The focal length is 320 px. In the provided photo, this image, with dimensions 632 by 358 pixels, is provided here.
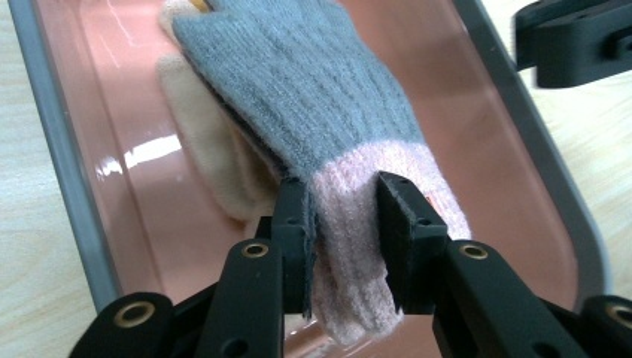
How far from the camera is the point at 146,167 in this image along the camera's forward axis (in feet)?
0.556

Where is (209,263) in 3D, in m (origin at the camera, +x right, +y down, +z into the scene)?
(-0.056, 0.044, 0.169)

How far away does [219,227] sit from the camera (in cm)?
17.6

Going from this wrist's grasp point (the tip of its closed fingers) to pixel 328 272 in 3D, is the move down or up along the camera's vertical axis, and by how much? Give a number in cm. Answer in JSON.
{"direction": "down", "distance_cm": 1.9}

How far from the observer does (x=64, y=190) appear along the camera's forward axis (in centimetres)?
8.0

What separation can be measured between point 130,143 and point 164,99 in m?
0.032

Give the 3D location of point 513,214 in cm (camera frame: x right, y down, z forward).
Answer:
(11.1, 2.0, 18.1)

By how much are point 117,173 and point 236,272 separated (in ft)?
0.432

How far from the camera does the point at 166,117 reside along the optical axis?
0.589 feet

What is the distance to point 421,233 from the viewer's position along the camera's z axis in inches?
2.78

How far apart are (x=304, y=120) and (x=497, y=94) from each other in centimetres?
12.7

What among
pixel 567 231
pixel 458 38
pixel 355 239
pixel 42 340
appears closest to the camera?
pixel 355 239

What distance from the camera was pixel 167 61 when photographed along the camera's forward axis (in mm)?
175

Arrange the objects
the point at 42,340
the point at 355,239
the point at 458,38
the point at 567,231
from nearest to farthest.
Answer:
the point at 355,239
the point at 42,340
the point at 567,231
the point at 458,38

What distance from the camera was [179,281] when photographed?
16.2cm

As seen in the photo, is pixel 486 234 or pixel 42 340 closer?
pixel 42 340

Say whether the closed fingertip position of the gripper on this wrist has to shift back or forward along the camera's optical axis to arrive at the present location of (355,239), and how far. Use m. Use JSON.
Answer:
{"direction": "back", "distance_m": 0.022}

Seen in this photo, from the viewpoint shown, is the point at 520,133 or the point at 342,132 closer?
the point at 342,132

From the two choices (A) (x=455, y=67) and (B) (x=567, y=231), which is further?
(A) (x=455, y=67)

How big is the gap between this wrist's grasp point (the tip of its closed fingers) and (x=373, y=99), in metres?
0.042

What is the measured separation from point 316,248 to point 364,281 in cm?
1.6

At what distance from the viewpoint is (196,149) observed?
0.178 m

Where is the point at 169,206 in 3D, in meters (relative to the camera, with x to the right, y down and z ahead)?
(-0.077, 0.014, 0.169)

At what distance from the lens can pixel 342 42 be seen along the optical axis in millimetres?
149

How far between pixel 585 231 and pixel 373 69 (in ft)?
0.420

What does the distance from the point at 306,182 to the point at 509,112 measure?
0.135 metres

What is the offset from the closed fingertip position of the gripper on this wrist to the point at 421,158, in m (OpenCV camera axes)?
(0.028, -0.015, 0.002)
